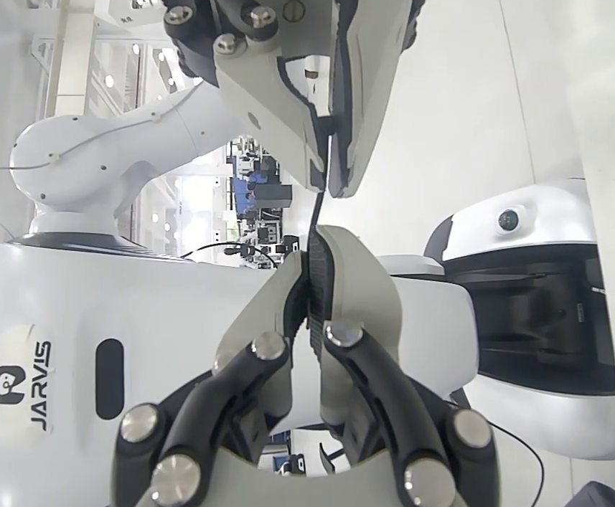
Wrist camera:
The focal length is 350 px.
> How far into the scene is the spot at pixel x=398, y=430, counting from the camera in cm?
6.5 cm
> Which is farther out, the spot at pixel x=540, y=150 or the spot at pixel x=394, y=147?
The spot at pixel x=394, y=147
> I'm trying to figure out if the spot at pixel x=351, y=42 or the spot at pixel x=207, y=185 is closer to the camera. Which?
The spot at pixel x=351, y=42
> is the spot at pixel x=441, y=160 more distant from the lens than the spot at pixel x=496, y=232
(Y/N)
Y
